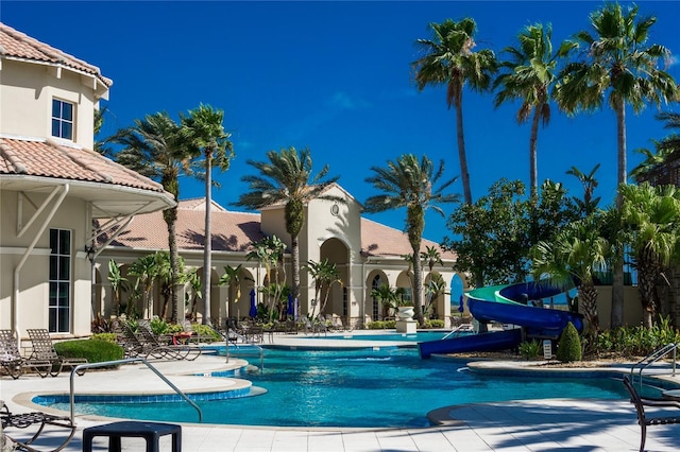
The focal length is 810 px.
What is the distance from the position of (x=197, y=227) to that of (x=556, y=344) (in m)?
27.3

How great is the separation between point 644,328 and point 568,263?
301 centimetres

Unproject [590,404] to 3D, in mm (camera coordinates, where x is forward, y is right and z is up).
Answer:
(11992, 3693, -2642)

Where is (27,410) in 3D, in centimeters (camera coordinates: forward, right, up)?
(1154, -444, -262)

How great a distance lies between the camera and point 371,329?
44.5m

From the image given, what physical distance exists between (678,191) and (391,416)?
12230mm

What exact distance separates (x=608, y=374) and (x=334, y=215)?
100ft

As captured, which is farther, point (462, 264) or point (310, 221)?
point (310, 221)

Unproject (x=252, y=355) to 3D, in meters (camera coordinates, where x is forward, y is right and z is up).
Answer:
(25.47, -2.75, -4.08)

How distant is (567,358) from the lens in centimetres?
1992

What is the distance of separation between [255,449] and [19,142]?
42.5 ft

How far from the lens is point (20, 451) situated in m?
7.76

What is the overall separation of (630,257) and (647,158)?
2167cm

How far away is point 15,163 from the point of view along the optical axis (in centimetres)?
1673

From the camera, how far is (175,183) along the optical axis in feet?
119

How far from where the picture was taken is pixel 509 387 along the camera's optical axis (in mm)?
17094

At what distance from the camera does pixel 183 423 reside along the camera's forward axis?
32.9 feet

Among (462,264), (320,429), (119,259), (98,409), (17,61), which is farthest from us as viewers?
(119,259)

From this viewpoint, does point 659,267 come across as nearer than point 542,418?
No

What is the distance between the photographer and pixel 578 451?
8.23 metres

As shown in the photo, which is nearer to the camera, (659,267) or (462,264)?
(659,267)

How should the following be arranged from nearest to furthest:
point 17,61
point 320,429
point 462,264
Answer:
point 320,429 < point 17,61 < point 462,264

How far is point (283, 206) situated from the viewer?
46500mm
